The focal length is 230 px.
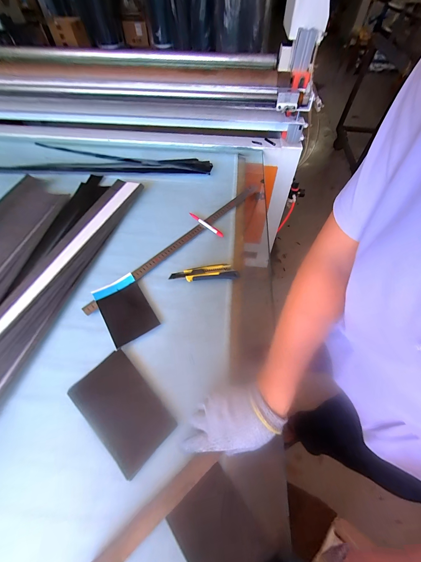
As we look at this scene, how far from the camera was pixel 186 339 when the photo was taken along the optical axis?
49.7 cm

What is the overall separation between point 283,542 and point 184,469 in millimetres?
164

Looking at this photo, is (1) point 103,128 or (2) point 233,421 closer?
(2) point 233,421

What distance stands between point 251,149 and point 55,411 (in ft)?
3.396

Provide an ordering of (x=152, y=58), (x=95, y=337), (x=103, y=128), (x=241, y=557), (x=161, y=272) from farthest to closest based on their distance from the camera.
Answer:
(x=152, y=58)
(x=103, y=128)
(x=161, y=272)
(x=95, y=337)
(x=241, y=557)

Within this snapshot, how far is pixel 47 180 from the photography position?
0.857 meters

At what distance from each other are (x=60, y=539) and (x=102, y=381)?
0.201 m

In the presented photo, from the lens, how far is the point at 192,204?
734mm

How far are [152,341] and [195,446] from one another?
203 millimetres

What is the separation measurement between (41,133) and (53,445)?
4.040 ft

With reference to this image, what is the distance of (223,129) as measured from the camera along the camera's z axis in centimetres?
93.0

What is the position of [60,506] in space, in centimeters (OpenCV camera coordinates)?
(-22.2, 33.3, 37.2)

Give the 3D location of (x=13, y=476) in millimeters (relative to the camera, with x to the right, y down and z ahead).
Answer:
(-307, 303, 393)

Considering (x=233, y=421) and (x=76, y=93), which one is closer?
(x=233, y=421)

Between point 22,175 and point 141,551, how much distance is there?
1.091 m

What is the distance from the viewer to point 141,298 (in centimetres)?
54.8

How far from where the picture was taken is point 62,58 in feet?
4.616

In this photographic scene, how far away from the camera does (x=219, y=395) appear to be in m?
0.372

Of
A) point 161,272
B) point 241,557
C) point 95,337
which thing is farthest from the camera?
point 161,272

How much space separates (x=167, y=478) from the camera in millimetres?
367

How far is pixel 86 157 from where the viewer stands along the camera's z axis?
2.991 feet

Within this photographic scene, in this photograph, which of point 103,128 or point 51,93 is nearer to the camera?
point 51,93

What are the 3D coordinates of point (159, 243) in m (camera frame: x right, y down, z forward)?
(-0.143, -0.106, 0.655)
